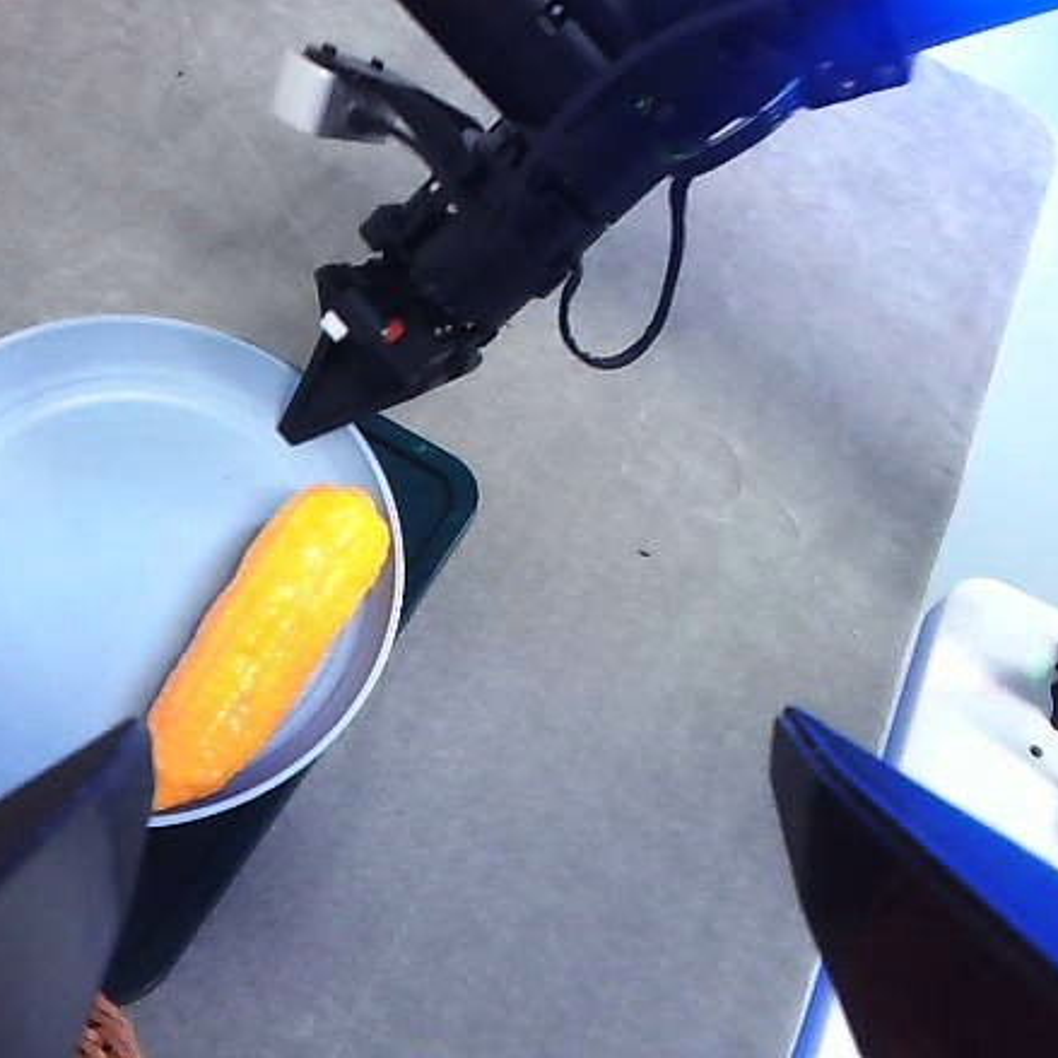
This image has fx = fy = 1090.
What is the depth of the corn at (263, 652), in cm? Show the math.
True size ≈ 4.8 cm
Edge pixels: (206, 614), (308, 682)
Size in the image = √((308 - 206)² + (682 - 614)²) = 123 px
Distance = focal length · true size / size in the image = 1090 · 4.8 / 123 = 42.5 cm
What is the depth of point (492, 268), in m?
0.396
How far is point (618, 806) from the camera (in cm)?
44.9
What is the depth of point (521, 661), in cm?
47.9
